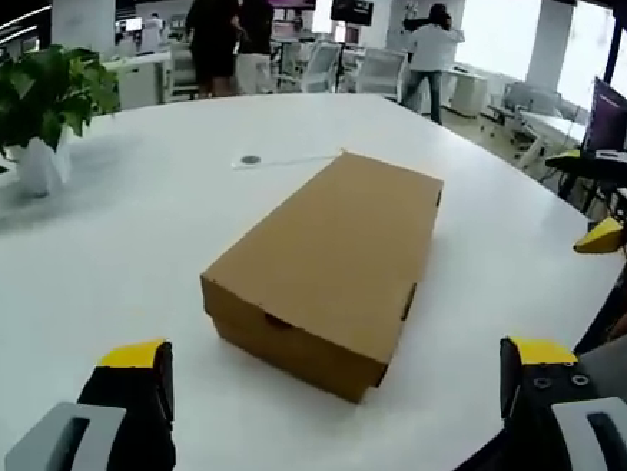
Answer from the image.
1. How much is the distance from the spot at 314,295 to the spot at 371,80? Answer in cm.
328.3cm
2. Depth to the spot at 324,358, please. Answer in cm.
21.0cm
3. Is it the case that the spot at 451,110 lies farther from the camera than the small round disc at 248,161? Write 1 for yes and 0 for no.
1
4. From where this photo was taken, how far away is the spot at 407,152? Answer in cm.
70.1cm
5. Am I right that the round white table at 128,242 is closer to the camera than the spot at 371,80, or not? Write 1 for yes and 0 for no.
1
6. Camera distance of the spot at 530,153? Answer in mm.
1906mm
